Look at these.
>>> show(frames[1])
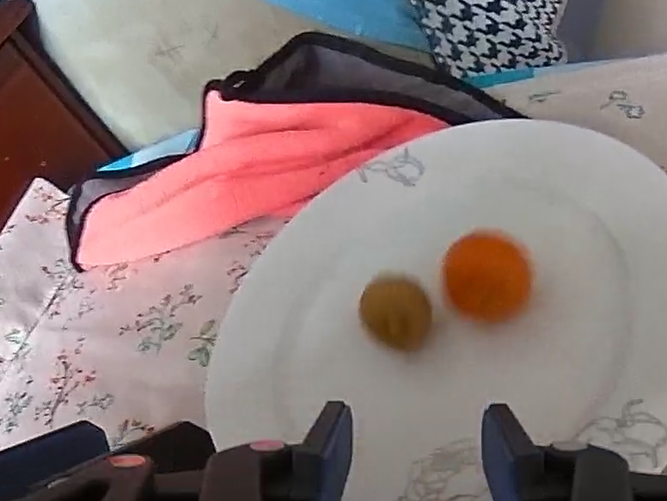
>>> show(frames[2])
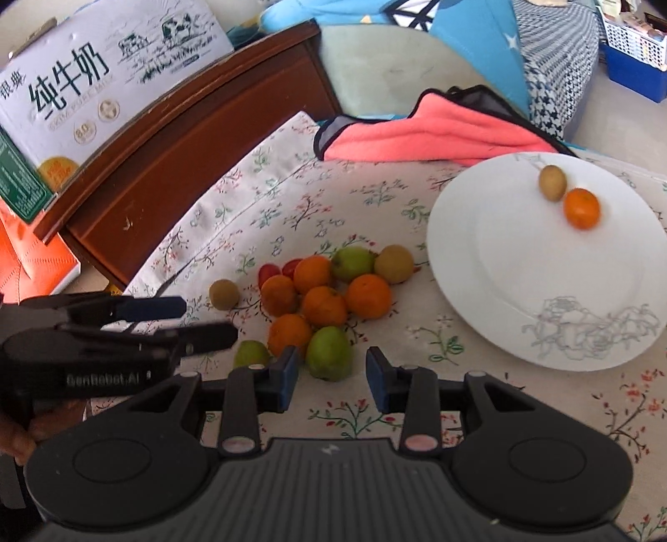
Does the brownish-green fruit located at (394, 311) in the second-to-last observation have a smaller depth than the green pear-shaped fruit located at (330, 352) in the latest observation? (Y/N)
N.

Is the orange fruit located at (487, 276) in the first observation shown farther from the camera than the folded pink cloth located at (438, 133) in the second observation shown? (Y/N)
N.

